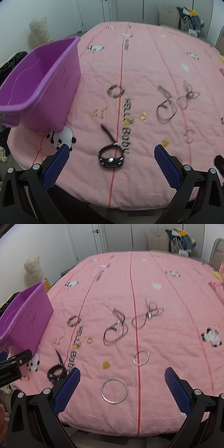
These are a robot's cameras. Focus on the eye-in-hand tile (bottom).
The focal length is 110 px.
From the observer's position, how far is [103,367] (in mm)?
306

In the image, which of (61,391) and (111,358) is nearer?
(61,391)

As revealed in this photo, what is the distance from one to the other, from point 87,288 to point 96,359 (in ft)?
1.500

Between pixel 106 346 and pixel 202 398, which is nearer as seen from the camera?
pixel 202 398

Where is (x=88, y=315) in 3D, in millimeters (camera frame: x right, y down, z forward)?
(-100, -87, 447)

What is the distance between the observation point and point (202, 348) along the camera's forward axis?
0.898 ft

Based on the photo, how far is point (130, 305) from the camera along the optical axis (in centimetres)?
44.1

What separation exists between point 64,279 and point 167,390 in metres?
1.036

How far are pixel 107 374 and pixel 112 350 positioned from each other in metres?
0.078

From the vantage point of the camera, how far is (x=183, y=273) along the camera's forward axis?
0.616m

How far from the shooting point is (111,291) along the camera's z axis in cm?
53.4

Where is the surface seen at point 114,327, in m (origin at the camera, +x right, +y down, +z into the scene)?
(0.011, -0.031, 0.386)

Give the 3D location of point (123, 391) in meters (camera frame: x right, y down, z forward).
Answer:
(0.027, 0.146, 0.256)

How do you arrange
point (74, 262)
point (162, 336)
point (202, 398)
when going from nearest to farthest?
point (202, 398) → point (162, 336) → point (74, 262)

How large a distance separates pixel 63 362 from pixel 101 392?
0.169m

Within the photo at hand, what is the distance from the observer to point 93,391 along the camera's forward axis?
0.264 metres

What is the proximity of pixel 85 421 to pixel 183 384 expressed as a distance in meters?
0.280

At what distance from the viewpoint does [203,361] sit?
0.247 m

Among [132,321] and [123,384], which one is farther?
[132,321]

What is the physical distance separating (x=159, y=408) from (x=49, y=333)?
0.501 meters

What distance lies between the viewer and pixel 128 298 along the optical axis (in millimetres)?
478

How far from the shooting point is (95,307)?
18.48 inches

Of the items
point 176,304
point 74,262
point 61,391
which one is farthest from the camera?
point 74,262
